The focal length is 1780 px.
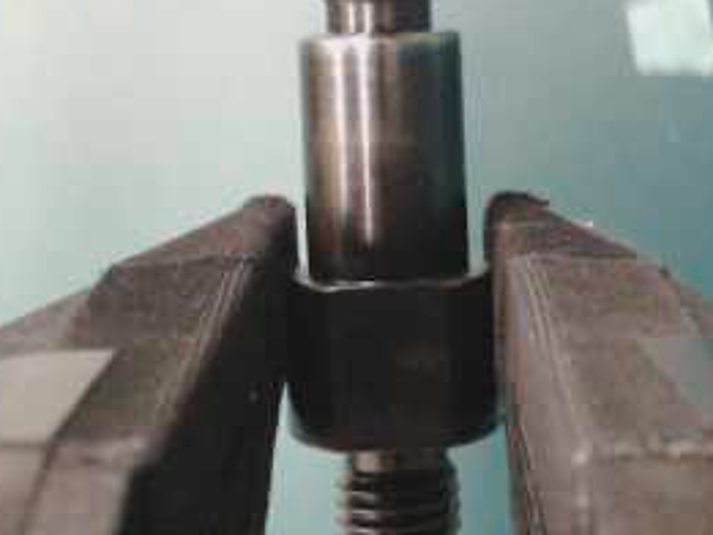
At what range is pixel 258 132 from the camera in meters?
0.25

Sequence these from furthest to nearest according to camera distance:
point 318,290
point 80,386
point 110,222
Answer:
point 110,222 → point 318,290 → point 80,386

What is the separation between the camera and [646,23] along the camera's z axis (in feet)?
0.81

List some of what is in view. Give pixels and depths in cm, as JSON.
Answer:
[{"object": "shaft", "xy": [383, 195], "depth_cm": 15.6}]

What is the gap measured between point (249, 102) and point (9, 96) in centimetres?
3.5

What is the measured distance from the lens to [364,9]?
0.16 metres

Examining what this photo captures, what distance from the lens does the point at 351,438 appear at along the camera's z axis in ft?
0.51

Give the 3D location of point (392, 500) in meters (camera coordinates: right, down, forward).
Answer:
(0.003, 0.021, 0.159)

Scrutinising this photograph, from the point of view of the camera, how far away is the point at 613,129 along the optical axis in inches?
9.50

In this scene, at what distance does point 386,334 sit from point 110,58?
0.11 meters

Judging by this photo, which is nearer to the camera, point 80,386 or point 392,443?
point 80,386

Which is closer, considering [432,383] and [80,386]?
[80,386]

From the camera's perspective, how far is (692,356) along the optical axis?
0.10m

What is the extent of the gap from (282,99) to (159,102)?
18 millimetres

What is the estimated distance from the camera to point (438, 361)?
6.11 inches

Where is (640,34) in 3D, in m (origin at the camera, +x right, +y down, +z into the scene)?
(0.040, -0.032, 0.245)

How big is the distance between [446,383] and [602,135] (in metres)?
0.09

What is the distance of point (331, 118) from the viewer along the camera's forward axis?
0.512 ft
